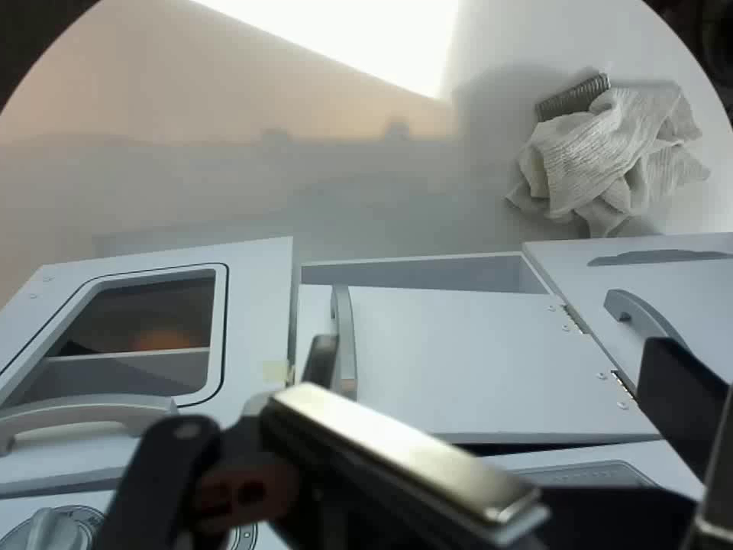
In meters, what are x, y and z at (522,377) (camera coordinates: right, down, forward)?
(0.112, 0.074, 0.399)

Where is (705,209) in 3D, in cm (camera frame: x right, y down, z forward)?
(40.7, -7.9, 66.0)

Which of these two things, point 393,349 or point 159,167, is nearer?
point 393,349

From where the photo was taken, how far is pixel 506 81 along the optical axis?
58.6 cm

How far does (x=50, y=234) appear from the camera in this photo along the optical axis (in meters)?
0.607

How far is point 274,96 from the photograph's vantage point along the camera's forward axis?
574mm

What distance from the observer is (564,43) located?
0.570 m

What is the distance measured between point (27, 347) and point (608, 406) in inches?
16.89

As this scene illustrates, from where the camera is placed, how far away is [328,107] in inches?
23.06

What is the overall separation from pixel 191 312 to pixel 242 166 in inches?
6.59

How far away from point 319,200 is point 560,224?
11.26 inches

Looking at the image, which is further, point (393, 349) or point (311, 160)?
point (311, 160)

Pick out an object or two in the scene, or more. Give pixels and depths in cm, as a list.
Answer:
- crumpled cloth (610, 156): 56.7 cm

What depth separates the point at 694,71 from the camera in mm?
591

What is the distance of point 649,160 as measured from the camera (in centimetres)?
59.9

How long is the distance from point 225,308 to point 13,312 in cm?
19.6

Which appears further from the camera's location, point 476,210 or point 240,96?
point 476,210

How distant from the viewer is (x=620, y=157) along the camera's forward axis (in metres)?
0.572
